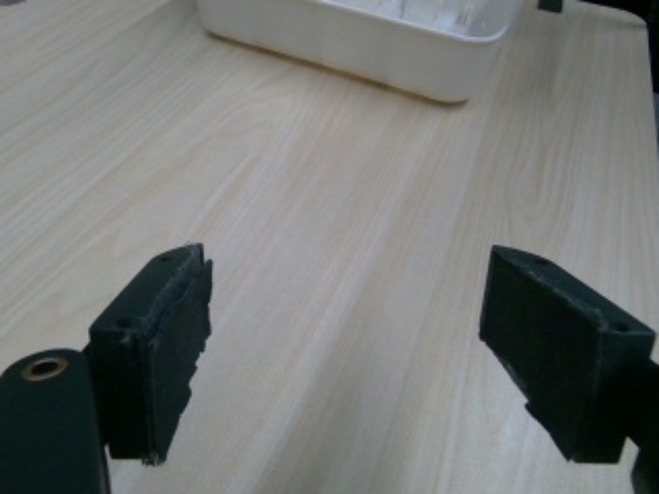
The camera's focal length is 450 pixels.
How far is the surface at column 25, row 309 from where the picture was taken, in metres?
0.187 m
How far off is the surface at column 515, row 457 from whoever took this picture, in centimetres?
16.8 cm
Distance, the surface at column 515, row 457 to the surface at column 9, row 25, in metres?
0.434 m
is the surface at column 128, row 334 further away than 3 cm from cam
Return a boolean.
true
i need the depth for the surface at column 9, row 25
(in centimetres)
33.0 cm
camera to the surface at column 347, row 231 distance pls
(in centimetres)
23.1 cm
